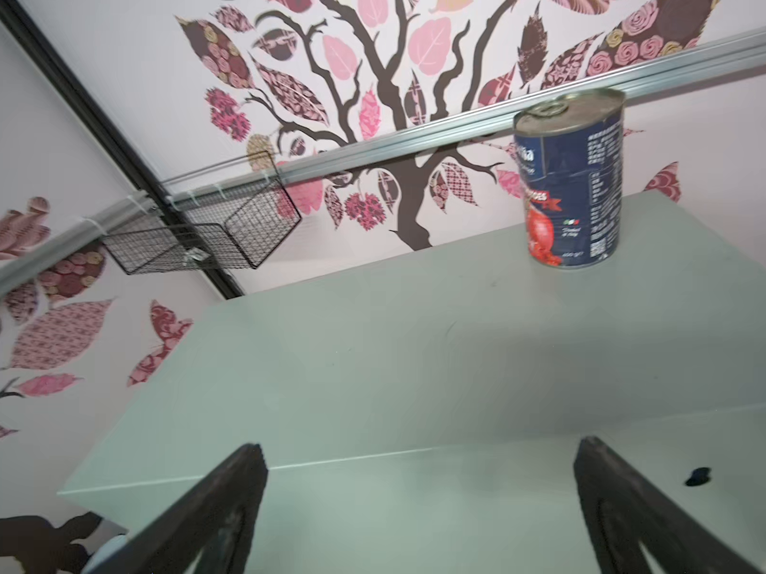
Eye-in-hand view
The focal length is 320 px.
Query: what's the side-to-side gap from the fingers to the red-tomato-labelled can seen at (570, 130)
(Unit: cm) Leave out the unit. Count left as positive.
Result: -9.9
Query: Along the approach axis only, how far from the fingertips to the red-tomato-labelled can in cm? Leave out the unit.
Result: 15.6
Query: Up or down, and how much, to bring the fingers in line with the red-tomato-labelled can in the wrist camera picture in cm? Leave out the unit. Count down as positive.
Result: -7.1
